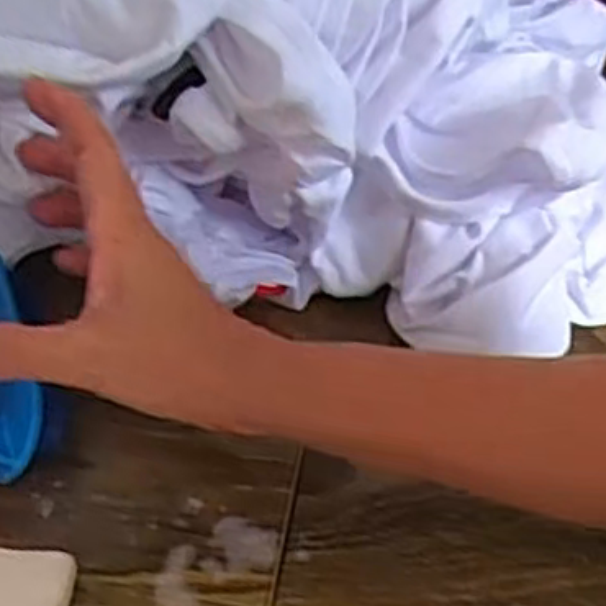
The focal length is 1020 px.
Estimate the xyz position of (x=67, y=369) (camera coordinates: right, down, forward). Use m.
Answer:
(-0.087, 0.025, 0.380)

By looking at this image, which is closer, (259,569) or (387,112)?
(259,569)

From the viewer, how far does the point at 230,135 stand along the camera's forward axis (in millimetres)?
442

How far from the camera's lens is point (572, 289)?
19.84 inches

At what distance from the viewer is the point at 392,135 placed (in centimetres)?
46.5

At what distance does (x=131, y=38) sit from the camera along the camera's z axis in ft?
1.405

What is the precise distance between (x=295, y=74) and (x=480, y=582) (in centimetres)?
21.7

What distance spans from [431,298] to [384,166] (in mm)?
67

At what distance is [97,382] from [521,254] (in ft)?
0.683

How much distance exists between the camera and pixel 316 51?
415 millimetres

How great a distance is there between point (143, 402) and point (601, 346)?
0.243 metres

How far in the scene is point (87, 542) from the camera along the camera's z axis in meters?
0.432

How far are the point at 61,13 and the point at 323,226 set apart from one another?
0.490 ft

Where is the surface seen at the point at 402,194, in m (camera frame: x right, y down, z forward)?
(0.046, -0.050, 0.479)

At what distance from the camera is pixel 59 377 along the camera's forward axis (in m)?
0.383

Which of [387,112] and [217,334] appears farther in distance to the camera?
[387,112]

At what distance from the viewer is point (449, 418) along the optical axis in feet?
1.264

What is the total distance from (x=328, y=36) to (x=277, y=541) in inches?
8.27

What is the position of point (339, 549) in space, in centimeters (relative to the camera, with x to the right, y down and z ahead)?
(1.6, 10.5, 42.6)

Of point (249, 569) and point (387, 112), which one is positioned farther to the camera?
point (387, 112)

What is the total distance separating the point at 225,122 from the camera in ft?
1.439
